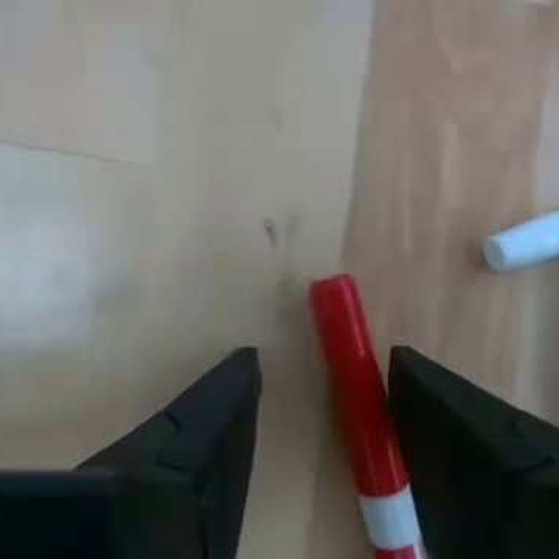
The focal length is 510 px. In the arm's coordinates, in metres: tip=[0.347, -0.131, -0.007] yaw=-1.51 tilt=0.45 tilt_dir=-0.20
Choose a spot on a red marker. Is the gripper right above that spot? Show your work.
Red marker: at (378, 471)
Where the gripper would land: (326, 372)
Gap right in the image ≈ 0.011 m
Gap up in the image ≈ -0.021 m
Image right, in the arm's axes = (cos(yaw), sin(yaw)) = (cos(-1.51), sin(-1.51)) = (0.061, -0.998)
Image up, in the arm's axes = (-sin(yaw), cos(yaw)) = (0.998, 0.061)
Move = gap right × image right + gap up × image up = 0.011 × (0.061, -0.998) + (-0.021) × (0.998, 0.061) = (-0.020, -0.012) m
Goal = tip + move = (0.347, -0.131) + (-0.020, -0.012) = (0.327, -0.143) m
Length of the move = √((-0.020)² + (-0.012)²) = 0.023 m
Lined up (within 0.02 m)? 0.023 ≥ 0.02, so no
